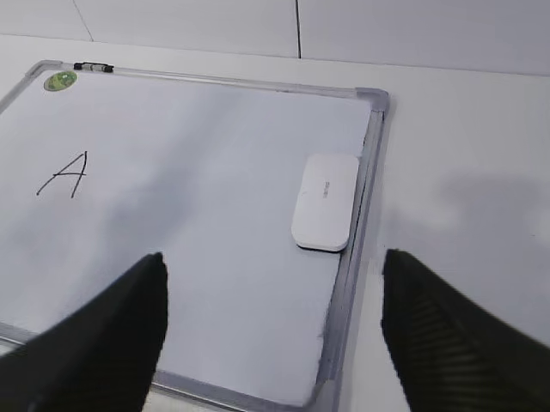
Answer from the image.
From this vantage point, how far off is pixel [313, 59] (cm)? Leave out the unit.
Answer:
68.5
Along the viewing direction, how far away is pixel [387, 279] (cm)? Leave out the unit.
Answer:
11.4
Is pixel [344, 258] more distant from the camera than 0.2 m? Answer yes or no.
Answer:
yes
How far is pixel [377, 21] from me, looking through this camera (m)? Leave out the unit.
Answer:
0.607
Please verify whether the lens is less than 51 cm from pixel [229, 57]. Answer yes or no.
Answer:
no
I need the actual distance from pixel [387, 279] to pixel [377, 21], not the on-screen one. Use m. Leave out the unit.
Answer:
0.571
